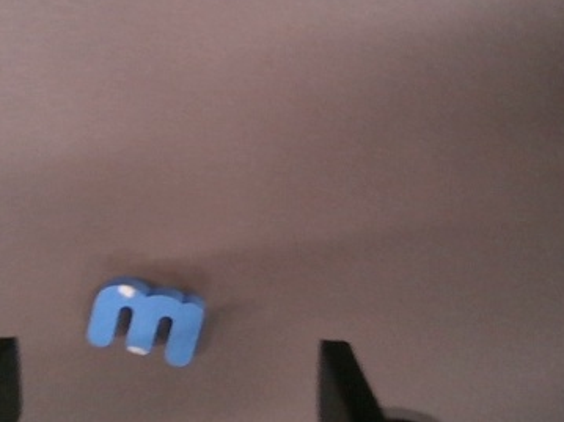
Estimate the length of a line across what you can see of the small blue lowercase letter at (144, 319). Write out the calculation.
Real span ≈ 3.7 cm
Edge pixels: (93, 306), (200, 334)
Span in pixels = √((200 - 93)² + (334 - 306)²) = 111 px
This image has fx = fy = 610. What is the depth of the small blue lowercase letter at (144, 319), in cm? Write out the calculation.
Distance = focal length · real span / span in pixels = 610 · 3.7 / 111 = 20.3 cm
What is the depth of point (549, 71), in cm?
19.3
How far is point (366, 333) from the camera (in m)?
0.21
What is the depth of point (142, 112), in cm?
19.8
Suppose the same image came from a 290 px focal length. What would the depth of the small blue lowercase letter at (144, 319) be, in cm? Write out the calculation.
Distance = focal length · real span / span in pixels = 290 · 3.7 / 111 = 9.7 cm
